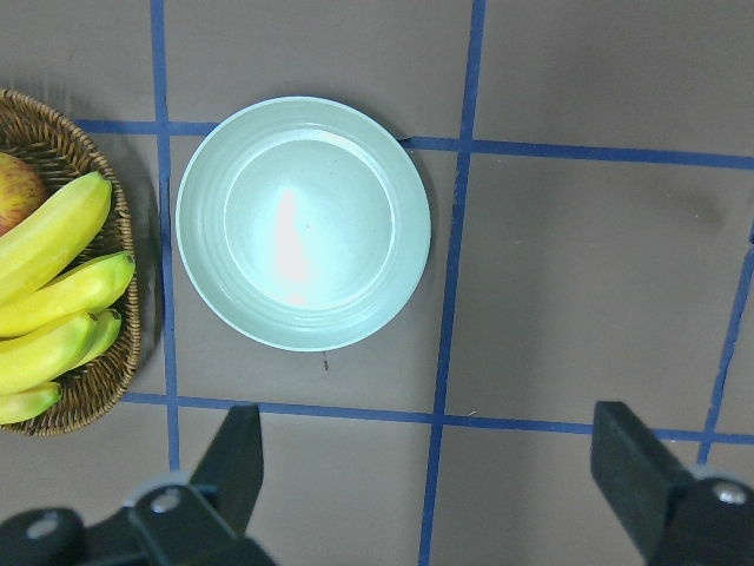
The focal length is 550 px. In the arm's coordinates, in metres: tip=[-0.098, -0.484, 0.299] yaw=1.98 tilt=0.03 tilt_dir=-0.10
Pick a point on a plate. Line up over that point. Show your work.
Plate: at (304, 226)
Going straight down, the gripper lands at: (414, 247)
Error right in the image ≈ -0.088 m
Error up in the image ≈ 0.016 m
Image right, in the arm's axes = (cos(yaw), sin(yaw)) = (cos(1.98), sin(1.98)) = (-0.398, 0.917)
Image up, in the arm's axes = (-sin(yaw), cos(yaw)) = (-0.917, -0.398)
Move = error right × image right + error up × image up = -0.088 × (-0.398, 0.917) + 0.016 × (-0.917, -0.398) = (0.020, -0.087) m
Target = tip + move = (-0.098, -0.484) + (0.020, -0.087) = (-0.078, -0.571) m
Length of the move = √(0.020² + (-0.087)²) = 0.089 m
Already lined up (within 0.02 m)? 0.089 ≥ 0.02, so no
